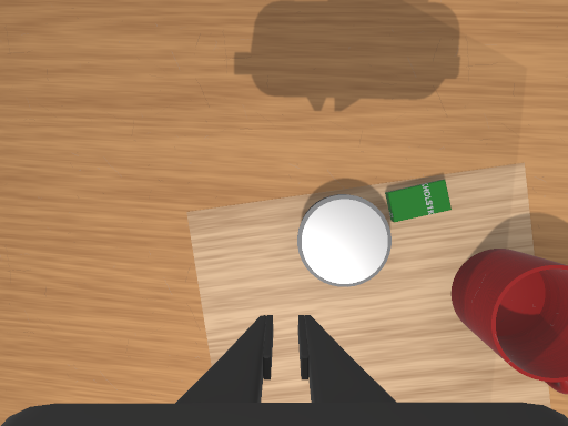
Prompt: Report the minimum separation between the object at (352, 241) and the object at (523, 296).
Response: 7 centimeters

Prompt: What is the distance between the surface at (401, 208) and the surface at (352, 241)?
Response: 6 centimeters

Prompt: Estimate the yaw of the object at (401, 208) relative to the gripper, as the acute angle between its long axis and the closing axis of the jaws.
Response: 13°

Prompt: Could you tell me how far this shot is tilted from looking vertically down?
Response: 6°

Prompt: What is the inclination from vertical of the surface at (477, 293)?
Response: 0°

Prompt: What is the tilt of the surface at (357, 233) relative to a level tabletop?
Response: 0°

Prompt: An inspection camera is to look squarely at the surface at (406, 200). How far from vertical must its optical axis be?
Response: 0°

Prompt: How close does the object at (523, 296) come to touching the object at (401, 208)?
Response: 5 centimeters

